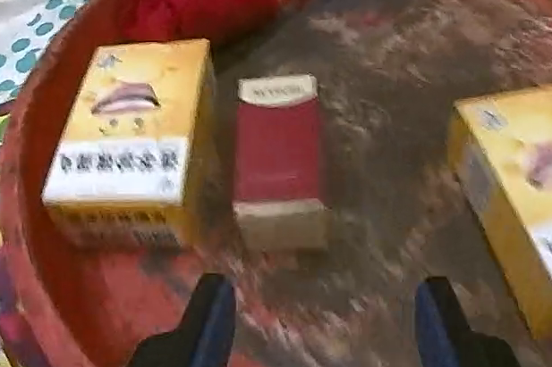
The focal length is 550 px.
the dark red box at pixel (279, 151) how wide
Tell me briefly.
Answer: About 2.9 centimetres.
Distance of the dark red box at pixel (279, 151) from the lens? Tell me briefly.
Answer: 18.4 centimetres or so.
